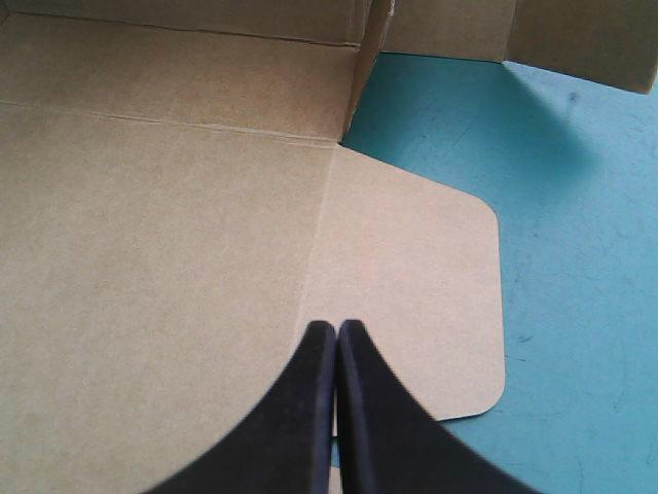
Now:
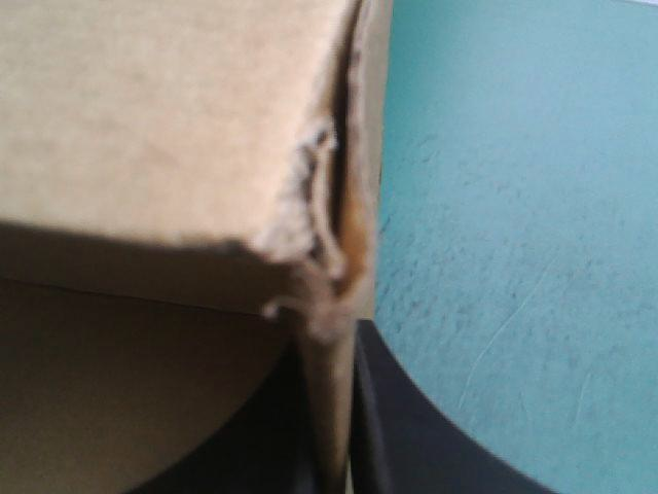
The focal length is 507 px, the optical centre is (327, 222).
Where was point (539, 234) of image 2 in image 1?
out of view
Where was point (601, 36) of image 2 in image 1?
out of view
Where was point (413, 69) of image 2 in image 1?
out of view
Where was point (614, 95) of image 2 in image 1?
out of view
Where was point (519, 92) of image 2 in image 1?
out of view
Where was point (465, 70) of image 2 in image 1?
out of view
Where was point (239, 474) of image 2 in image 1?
on the gripper
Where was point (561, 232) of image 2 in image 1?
out of view
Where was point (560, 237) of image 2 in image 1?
out of view
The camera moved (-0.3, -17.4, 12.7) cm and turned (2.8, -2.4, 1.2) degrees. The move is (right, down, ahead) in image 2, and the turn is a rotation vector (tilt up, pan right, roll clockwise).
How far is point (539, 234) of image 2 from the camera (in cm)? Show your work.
In image 1: out of view, so can't triangulate
Depth by eye ≈ 29.5 cm
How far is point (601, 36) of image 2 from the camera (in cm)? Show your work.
In image 1: out of view, so can't triangulate
Depth by eye ≈ 40.9 cm
